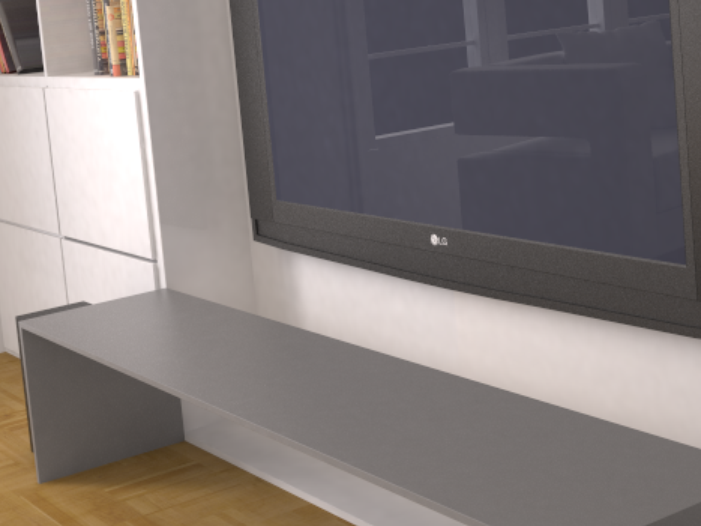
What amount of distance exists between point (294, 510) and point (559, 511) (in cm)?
131

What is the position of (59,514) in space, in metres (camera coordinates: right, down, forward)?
(-0.72, 0.62, 3.31)

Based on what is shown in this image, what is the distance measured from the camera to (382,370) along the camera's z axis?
9.10ft

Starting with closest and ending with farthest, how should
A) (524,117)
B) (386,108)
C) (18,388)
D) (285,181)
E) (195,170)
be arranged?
(524,117) < (386,108) < (285,181) < (195,170) < (18,388)

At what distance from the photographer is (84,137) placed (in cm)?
393

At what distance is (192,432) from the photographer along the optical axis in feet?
12.4

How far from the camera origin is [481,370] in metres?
3.09

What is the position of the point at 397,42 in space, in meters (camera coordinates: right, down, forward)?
(0.11, -0.49, 2.97)

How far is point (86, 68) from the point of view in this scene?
4.19 metres

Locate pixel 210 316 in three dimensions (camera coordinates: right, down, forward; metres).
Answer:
(-0.35, 0.13, 3.33)

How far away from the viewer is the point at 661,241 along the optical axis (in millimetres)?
2463

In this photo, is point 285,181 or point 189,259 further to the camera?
point 189,259

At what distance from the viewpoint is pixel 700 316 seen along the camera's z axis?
2445 mm

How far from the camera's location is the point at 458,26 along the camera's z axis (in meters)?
2.79

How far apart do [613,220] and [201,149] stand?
4.88ft

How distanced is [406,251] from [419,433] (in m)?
0.80

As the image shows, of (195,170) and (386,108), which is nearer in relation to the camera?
(386,108)

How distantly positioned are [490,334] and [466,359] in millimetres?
118

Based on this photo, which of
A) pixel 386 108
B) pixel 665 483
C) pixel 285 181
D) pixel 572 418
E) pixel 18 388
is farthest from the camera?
pixel 18 388

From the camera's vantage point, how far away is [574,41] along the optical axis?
2532 mm

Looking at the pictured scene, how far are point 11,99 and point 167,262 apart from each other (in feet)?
3.49

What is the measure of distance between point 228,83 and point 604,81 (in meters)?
1.49

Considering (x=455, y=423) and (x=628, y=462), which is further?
(x=455, y=423)
